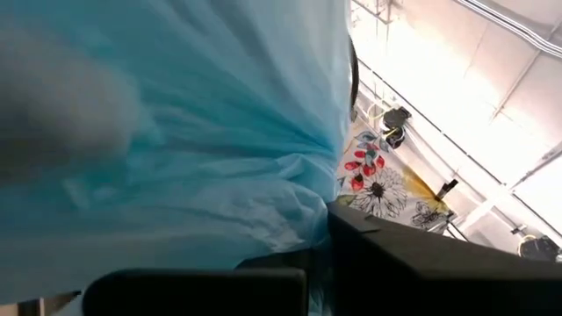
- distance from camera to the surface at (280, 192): 9cm.
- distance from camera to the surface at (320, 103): 11cm.
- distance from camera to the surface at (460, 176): 347cm.
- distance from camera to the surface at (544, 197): 258cm.
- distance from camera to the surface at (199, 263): 8cm.
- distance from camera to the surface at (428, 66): 295cm.
